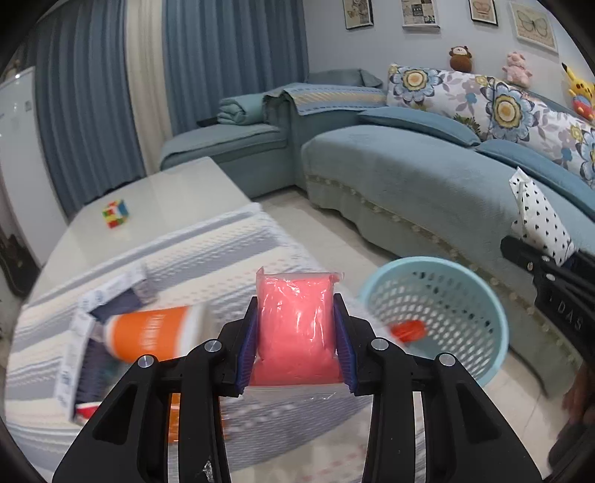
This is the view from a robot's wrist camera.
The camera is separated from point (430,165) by 58.1 centimeters.
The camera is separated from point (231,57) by 153.9 centimeters.
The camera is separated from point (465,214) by 50.2 centimeters.
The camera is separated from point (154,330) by 17.1 centimeters.
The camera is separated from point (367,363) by 6.7 centimeters.
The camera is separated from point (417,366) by 6.4 centimeters.
